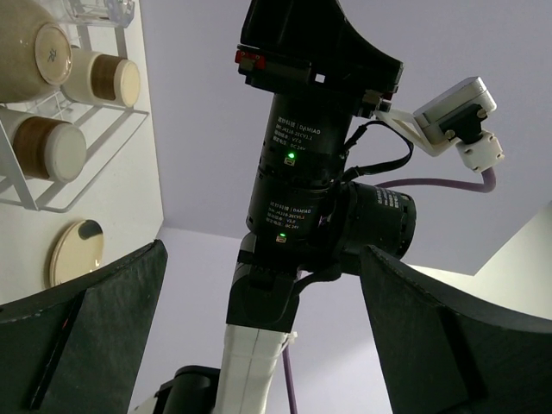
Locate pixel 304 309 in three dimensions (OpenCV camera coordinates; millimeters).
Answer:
(100, 331, 1118)

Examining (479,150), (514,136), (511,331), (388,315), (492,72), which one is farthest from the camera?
(514,136)

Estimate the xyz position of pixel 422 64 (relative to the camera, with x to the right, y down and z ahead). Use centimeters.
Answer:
(33.8, -33.3, 76.8)

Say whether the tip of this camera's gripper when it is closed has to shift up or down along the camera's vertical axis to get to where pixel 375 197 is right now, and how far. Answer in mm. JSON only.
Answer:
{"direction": "up", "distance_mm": 26}

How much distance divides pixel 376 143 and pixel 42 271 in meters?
0.811

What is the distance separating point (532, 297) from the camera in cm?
144.6

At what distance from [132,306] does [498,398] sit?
0.346 feet

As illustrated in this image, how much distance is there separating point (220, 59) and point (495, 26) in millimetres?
606

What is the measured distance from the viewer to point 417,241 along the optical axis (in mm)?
1183

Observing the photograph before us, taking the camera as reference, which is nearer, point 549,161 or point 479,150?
point 479,150

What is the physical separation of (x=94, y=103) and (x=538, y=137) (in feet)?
3.356

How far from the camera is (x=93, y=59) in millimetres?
450

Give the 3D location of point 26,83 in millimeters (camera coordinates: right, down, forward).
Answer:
(-242, -123, 325)

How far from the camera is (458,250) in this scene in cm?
119.6

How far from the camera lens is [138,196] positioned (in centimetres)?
93.3

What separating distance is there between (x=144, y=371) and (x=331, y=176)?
2.918 ft

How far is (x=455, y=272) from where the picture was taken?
51.88 inches

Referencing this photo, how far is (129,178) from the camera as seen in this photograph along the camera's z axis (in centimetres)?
85.3

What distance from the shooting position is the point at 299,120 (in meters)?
0.215

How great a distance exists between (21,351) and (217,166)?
3.229ft

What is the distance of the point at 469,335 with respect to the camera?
64 mm

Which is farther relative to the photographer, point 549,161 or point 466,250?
point 466,250

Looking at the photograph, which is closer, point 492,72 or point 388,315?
point 388,315

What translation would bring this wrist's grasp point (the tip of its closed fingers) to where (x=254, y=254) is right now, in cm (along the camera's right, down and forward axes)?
(-1.0, 1.8, 11.5)

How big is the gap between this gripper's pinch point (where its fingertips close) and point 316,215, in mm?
105

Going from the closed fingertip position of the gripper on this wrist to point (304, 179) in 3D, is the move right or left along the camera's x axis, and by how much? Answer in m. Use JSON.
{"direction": "right", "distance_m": 0.026}

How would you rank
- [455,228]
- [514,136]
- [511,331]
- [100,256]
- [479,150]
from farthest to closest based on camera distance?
[455,228]
[514,136]
[100,256]
[479,150]
[511,331]
